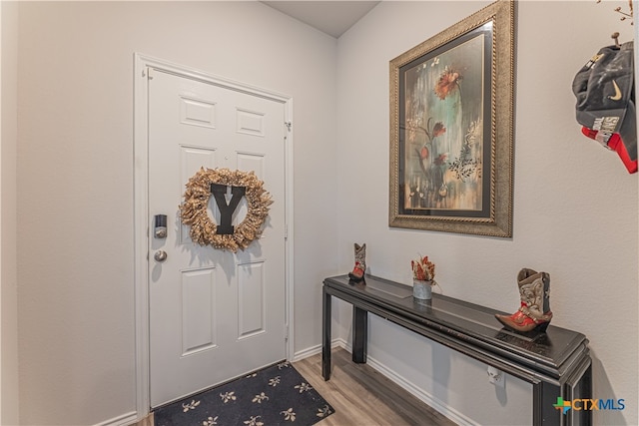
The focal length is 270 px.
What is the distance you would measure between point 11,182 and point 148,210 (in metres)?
0.57

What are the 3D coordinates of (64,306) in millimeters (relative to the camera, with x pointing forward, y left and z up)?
(1437, 1370, -504)

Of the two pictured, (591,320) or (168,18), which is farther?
(168,18)

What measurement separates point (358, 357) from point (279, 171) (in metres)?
1.66

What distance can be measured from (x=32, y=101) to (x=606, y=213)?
8.80 ft

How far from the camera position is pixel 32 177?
1352 millimetres

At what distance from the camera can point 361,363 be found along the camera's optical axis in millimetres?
2189

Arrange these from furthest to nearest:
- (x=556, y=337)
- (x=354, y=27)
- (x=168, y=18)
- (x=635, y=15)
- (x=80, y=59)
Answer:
(x=354, y=27) → (x=168, y=18) → (x=80, y=59) → (x=556, y=337) → (x=635, y=15)

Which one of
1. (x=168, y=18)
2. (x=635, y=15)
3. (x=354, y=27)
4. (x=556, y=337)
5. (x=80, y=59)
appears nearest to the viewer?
(x=635, y=15)

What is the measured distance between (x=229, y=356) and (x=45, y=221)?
1.38 metres

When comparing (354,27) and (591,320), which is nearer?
(591,320)

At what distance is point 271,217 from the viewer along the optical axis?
2135mm

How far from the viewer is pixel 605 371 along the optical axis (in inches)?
43.4

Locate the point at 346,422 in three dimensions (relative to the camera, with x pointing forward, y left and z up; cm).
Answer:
(160, -16, -125)

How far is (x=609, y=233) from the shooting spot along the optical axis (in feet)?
3.56

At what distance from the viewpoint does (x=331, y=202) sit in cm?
248

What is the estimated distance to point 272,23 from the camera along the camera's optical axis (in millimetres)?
2125

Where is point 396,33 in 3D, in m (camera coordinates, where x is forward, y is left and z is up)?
(1.93, -0.56, 1.30)

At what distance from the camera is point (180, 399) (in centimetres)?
176

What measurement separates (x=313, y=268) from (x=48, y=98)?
199 cm

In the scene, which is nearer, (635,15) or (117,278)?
(635,15)

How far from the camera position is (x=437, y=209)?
1.68 metres

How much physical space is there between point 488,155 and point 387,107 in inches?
33.3
